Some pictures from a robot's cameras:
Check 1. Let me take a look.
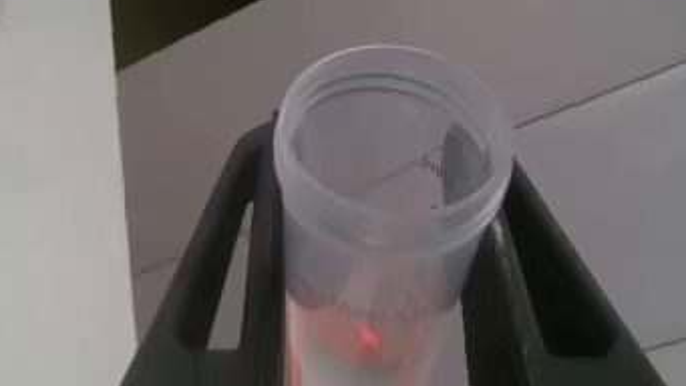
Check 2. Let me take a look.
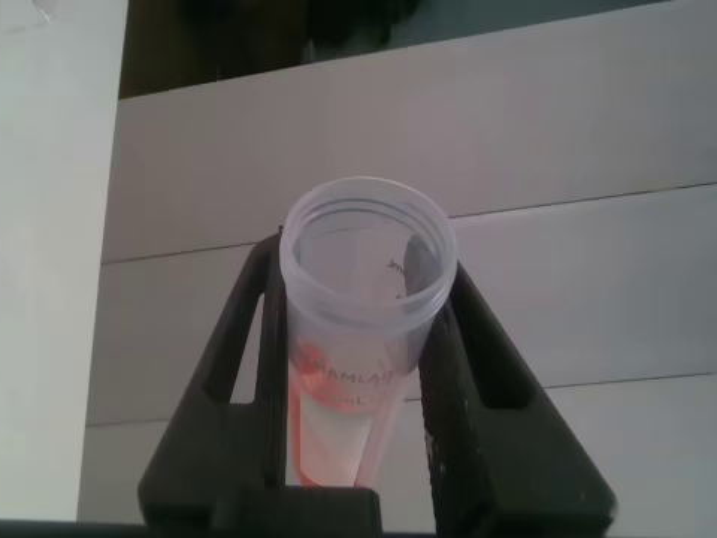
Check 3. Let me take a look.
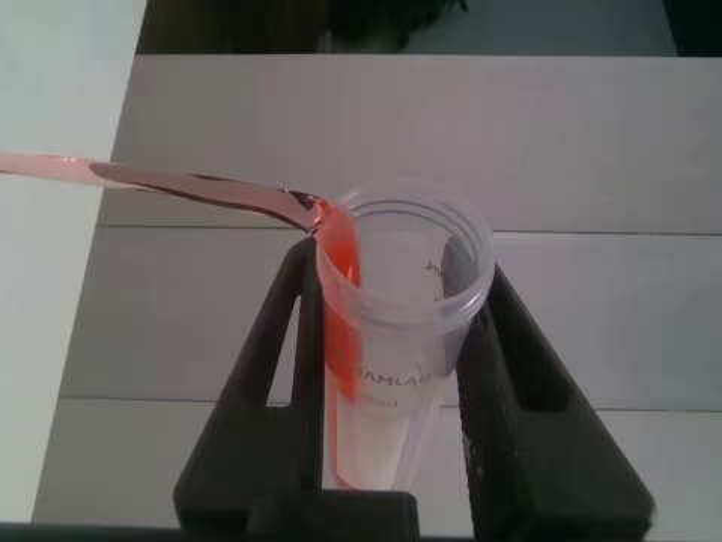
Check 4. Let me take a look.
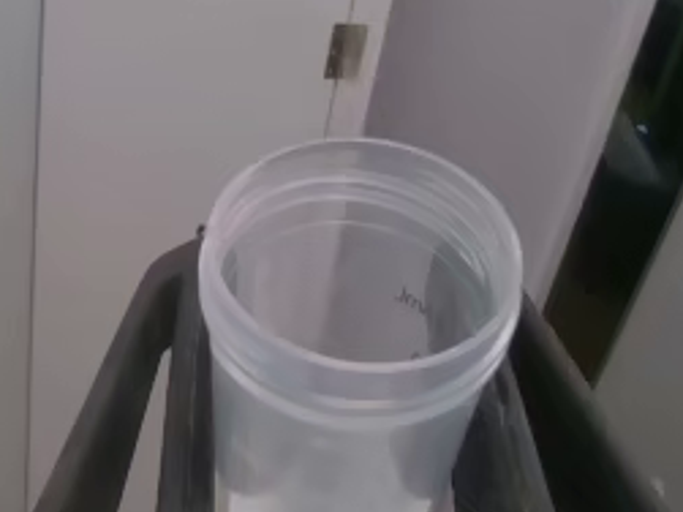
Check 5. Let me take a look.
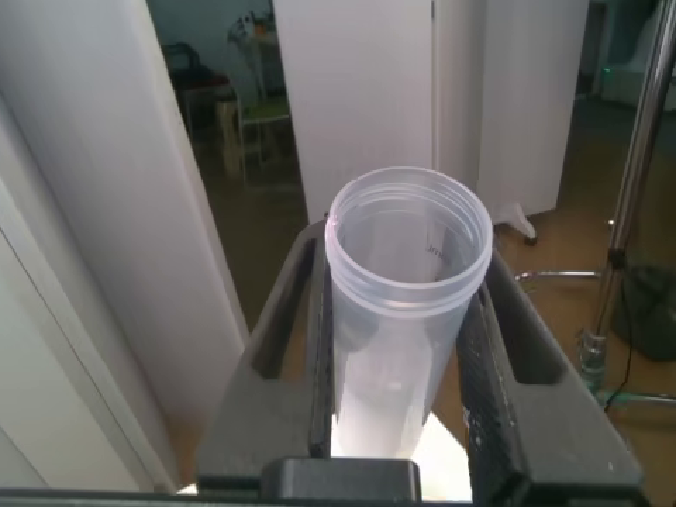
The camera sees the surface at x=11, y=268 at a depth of 666 mm.
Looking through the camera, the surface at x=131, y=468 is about 920 mm away.
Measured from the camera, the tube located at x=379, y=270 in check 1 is 98 mm away.
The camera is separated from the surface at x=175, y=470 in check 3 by 859 mm.
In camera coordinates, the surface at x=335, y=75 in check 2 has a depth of 1146 mm.
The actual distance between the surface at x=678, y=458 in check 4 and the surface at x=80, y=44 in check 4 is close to 1160 mm.
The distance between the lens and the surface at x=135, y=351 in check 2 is 1080 mm.
